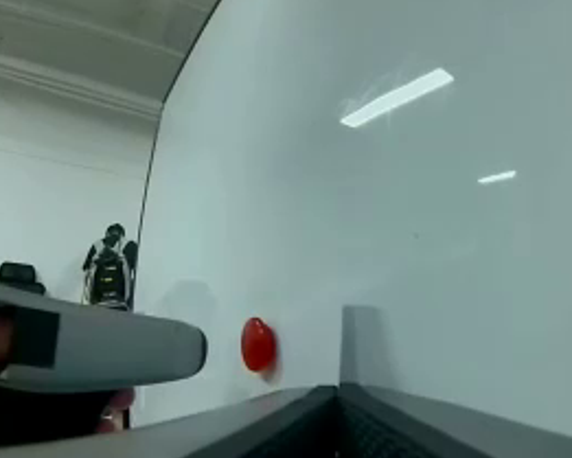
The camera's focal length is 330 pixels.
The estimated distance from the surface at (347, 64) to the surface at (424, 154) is eight centimetres.
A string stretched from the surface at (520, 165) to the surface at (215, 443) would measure ten centimetres.
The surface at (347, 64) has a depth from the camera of fifteen centimetres.
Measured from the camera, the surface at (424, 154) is ten centimetres away.
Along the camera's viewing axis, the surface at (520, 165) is seven centimetres out.
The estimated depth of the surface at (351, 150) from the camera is fourteen centimetres.
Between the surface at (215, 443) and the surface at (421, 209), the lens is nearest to the surface at (215, 443).
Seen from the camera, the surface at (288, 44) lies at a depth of twenty-two centimetres.
